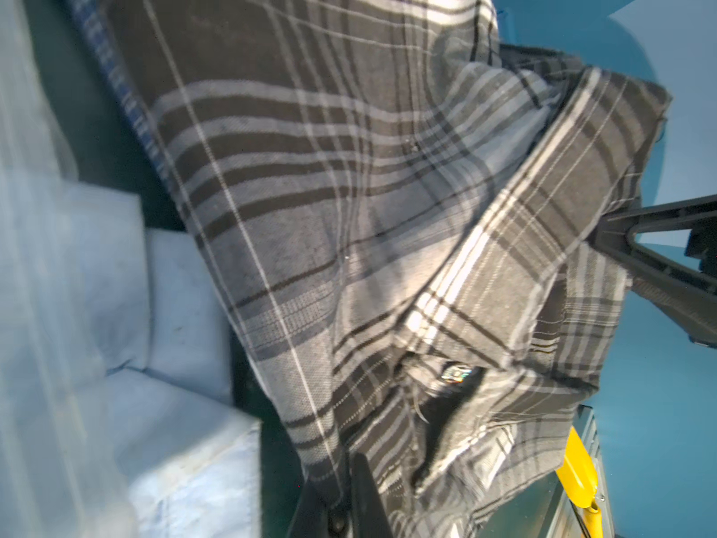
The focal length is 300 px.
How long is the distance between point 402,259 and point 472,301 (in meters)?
0.03

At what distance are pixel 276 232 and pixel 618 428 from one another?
23.89 inches

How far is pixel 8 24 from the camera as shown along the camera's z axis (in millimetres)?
75

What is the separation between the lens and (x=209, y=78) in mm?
76

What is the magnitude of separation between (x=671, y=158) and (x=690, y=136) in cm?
1.9

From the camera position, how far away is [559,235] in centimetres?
13.0

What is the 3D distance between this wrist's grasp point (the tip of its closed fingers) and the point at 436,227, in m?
0.08

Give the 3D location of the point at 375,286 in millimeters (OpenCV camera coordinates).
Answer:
(6, 6, 114)

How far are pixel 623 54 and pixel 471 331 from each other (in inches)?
12.88

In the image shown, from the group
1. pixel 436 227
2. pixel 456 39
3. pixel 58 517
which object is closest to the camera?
pixel 58 517

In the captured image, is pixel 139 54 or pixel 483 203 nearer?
pixel 139 54

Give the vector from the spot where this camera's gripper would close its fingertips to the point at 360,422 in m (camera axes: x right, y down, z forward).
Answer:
(0.007, -0.002, 0.010)

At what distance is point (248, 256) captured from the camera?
0.246 ft

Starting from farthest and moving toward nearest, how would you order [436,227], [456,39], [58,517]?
[456,39] > [436,227] > [58,517]

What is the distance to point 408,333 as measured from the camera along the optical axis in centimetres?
11.9

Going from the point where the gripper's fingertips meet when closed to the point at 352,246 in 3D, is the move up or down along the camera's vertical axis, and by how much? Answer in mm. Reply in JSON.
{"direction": "up", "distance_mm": 60}

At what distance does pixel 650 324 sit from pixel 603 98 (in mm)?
384

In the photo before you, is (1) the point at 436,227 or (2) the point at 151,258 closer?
(2) the point at 151,258

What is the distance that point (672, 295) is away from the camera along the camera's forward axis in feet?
0.47

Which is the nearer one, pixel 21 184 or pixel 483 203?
pixel 21 184

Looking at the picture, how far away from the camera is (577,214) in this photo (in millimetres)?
131

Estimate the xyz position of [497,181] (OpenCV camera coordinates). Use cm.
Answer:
(5.5, -3.2, 12.4)

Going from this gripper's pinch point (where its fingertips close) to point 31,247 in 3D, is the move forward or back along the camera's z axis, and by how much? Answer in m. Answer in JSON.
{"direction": "back", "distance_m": 0.025}

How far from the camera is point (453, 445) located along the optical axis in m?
0.15

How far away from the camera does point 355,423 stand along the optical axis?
103 mm

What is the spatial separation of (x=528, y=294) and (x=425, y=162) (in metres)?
0.07

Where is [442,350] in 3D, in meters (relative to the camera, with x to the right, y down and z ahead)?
(0.033, 0.031, 0.124)
